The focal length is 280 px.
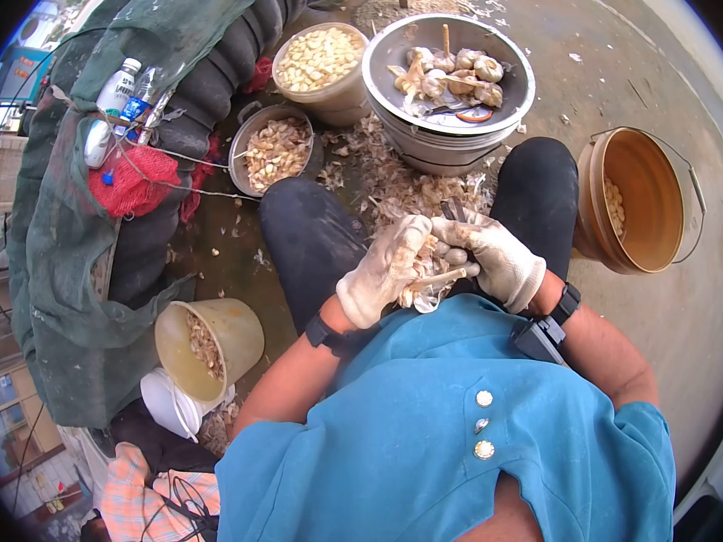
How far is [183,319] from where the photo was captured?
2.588 feet

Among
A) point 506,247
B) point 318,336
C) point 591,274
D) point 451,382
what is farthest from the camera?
point 591,274

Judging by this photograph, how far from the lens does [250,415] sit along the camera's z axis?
28.1cm

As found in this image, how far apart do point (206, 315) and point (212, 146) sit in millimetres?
645

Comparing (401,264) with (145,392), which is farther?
(145,392)

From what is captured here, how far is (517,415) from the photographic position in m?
0.165

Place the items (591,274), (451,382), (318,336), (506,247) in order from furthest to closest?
(591,274) > (318,336) > (506,247) > (451,382)

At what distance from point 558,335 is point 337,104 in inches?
26.99

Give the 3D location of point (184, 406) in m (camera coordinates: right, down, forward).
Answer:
(-0.573, 0.435, 0.682)

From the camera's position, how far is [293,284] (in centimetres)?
40.3

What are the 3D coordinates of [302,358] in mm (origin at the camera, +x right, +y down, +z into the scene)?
(-66, 98, 294)

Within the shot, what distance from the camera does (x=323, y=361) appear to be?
0.298m

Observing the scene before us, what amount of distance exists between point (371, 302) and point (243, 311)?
0.713 meters

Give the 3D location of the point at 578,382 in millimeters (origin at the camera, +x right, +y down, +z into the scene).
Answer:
(210, 107, 191)

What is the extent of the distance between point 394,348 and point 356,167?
63.3 centimetres

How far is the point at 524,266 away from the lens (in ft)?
0.798

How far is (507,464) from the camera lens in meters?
0.128

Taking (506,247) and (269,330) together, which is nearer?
(506,247)

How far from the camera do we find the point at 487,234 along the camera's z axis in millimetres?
264

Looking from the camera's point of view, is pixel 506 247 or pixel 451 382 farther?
pixel 506 247

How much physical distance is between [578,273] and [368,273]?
796 millimetres

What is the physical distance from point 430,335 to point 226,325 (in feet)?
2.107

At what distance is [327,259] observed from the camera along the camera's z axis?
397 mm
